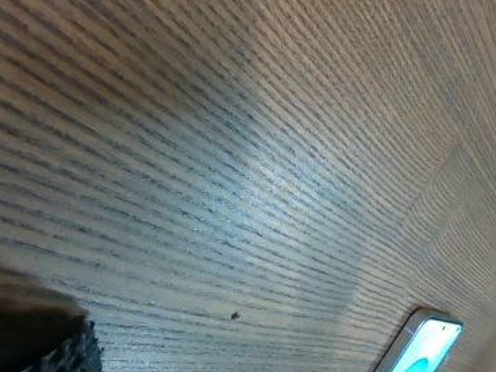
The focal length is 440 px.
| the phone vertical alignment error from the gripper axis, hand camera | 110mm down. |
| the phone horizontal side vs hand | Right. |
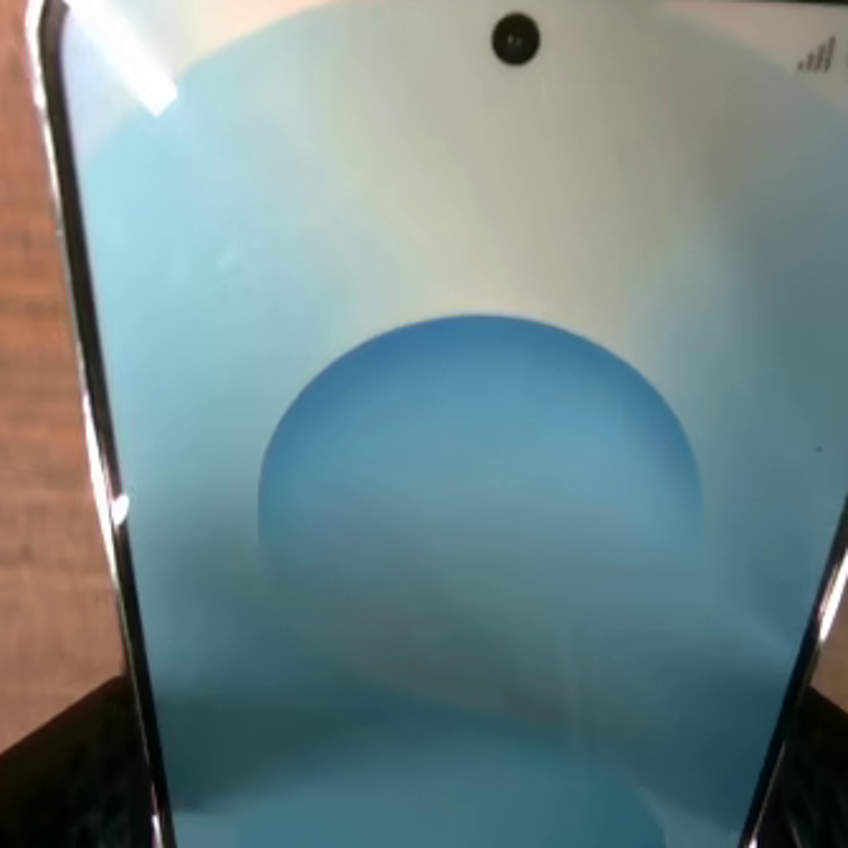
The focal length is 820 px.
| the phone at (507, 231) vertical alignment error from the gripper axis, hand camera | 59mm up. |
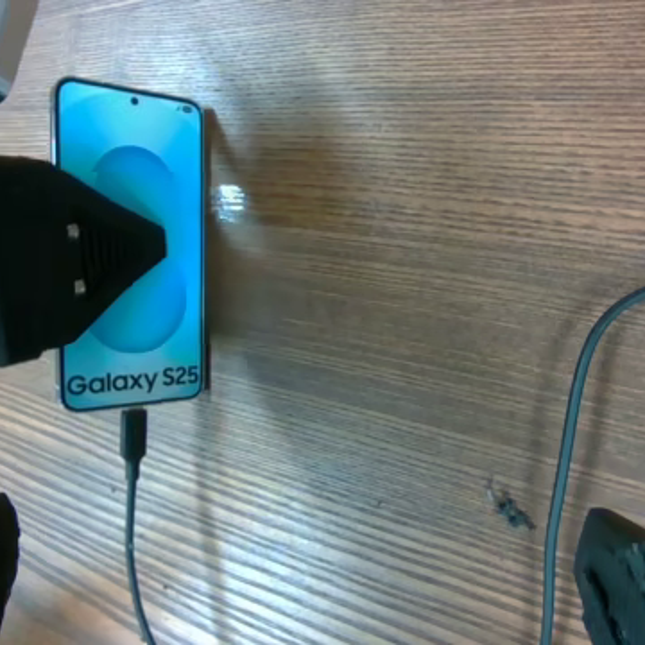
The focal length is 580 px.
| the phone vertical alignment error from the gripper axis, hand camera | 41mm up. |
